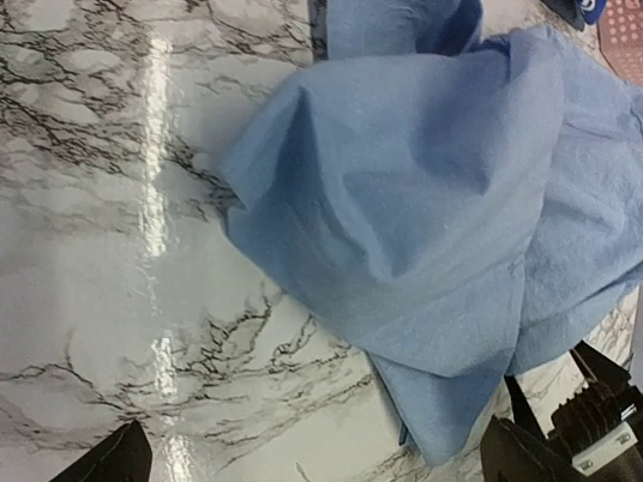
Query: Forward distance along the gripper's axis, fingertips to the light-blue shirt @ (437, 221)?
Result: 62 millimetres in the pointing direction.
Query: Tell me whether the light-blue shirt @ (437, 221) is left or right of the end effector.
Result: Going by the photo, right.
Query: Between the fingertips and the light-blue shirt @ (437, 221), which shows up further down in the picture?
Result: The fingertips are further down in the picture.
